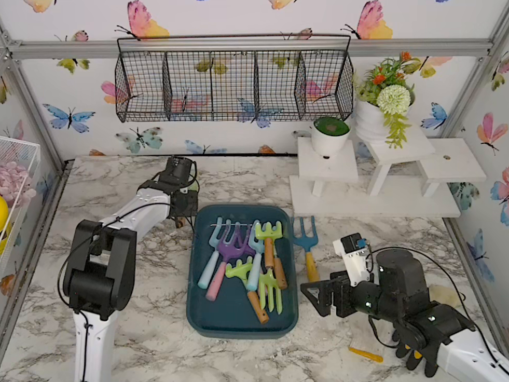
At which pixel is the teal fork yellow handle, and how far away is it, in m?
(311, 267), 0.984 m
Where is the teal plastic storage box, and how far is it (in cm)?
(253, 295), 92.3 cm
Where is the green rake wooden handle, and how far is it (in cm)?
(266, 231), 104.5 cm
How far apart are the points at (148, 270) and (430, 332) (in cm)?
65.4
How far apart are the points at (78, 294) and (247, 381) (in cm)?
43.4
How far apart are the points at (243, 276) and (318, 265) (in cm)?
19.9
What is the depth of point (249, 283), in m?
0.922
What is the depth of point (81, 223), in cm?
60.3
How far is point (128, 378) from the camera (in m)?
0.838
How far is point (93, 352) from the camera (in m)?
0.613
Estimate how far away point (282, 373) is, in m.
0.846
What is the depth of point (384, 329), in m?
0.887
